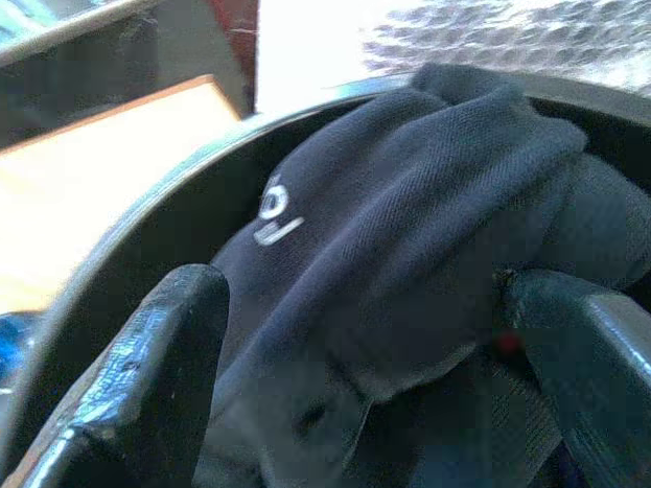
viewer distance to the dark navy garment near x=409, y=213 ... 9.8 cm
the surface at x=269, y=244 rearward offset from the surface at x=604, y=183 ... 2.4 cm
the surface at x=567, y=135 distance to camera ... 10.0 cm
estimated depth of the surface at x=294, y=341 ... 10.6 cm
the surface at x=315, y=221 distance from lens ... 11.6 cm
depth of the surface at x=317, y=263 ... 10.6 cm
estimated depth of the surface at x=363, y=319 ... 10.3 cm
